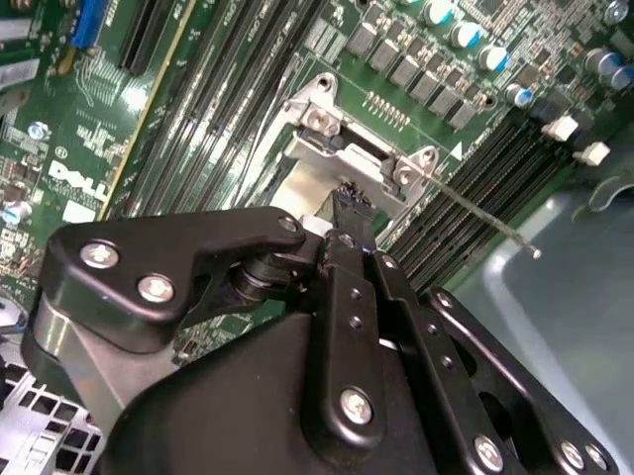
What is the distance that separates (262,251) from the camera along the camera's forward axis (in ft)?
0.344

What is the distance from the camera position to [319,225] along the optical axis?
138mm

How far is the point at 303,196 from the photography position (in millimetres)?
177

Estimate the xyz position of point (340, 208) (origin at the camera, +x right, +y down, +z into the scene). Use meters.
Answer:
(0.009, -0.010, 0.148)

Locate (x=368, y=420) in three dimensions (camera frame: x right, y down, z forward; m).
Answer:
(0.008, 0.029, 0.062)

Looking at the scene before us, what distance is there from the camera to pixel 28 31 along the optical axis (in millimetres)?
114

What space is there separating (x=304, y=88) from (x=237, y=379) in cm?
12.6

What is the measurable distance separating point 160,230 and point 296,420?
4.8 cm

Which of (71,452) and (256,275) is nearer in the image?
(256,275)

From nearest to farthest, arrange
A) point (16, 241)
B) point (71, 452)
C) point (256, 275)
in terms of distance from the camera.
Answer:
point (256, 275) < point (16, 241) < point (71, 452)

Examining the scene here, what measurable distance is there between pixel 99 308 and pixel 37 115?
144 mm

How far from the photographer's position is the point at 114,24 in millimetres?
147

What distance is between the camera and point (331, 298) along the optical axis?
8.8cm

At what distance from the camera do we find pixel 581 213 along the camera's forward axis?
174 millimetres

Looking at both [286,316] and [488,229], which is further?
[488,229]

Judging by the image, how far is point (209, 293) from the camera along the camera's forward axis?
3.90 inches

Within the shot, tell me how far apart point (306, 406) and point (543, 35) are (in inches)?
6.45

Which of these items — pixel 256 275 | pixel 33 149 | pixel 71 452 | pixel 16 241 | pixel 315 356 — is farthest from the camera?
pixel 71 452

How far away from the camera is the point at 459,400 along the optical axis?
2.94 inches

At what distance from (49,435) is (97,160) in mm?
177

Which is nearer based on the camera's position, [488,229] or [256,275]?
[256,275]

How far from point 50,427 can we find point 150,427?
249 millimetres

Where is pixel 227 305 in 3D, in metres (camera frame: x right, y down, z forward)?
(-0.024, 0.019, 0.105)
